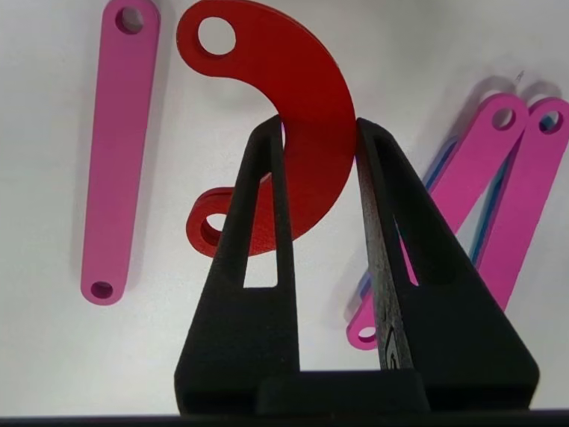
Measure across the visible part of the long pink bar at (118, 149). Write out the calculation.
Physical span: about 1.9 cm
Edge pixels: (91, 146), (143, 152)
Apparent span = sqrt((143 - 91)^2 + (152 - 146)^2) = 52 px
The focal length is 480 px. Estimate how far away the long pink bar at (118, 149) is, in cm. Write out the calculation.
Distance from the camera = focal length * physical span / apparent span = 480 * 1.9 / 52 = 17.5 cm
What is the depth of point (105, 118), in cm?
17.2
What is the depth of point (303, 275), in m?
0.215
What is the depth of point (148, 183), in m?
0.190
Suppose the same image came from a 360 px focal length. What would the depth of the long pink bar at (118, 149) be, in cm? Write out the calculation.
Distance from the camera = focal length * physical span / apparent span = 360 * 1.9 / 52 = 13.2 cm
